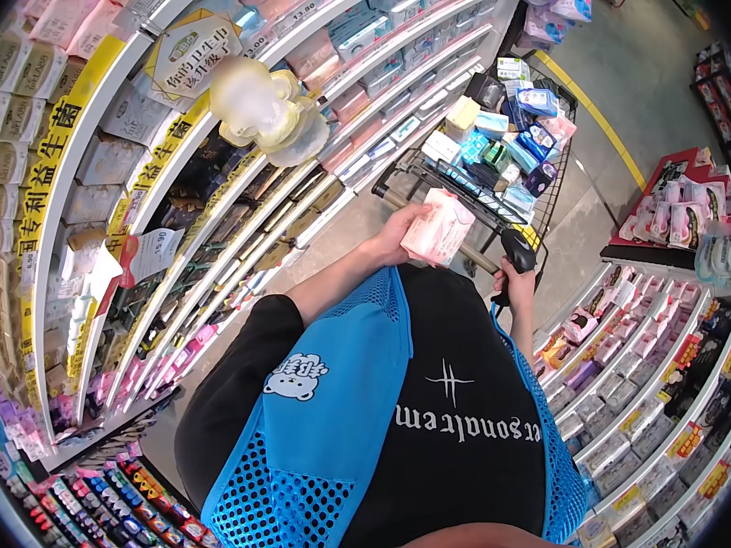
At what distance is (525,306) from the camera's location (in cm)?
50.0

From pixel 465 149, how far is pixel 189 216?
2.547 ft

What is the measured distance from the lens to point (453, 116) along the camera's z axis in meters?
0.639

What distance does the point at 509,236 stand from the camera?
0.544 meters

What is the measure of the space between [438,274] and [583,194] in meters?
1.587

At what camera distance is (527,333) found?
484 mm

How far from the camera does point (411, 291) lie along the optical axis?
39.4 centimetres

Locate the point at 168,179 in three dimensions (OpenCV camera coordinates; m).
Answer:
(-0.367, -0.176, 0.412)

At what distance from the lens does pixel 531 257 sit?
51.8cm

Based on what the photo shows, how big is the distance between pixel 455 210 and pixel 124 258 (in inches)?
25.55

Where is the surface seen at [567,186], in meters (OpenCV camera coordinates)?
(1.305, -0.559, 1.411)

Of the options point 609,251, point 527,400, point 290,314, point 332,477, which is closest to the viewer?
point 332,477

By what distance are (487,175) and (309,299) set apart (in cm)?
57.5

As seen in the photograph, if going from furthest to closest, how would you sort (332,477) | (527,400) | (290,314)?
(290,314) → (527,400) → (332,477)

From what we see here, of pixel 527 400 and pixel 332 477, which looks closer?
pixel 332 477

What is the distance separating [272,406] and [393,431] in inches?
3.57

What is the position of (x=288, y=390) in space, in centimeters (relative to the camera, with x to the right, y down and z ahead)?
(-5.9, 9.0, 19.8)

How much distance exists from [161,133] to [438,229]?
0.480 meters

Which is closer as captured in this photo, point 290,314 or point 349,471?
point 349,471

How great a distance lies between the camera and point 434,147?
25.88 inches

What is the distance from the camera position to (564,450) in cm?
20.5

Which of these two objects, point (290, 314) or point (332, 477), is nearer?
point (332, 477)

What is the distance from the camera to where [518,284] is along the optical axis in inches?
20.12
